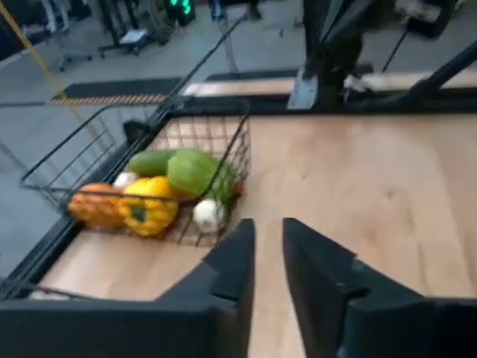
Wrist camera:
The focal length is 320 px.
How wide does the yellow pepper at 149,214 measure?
Roughly 8.1 cm.
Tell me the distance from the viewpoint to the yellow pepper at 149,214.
Roughly 45.0 cm.
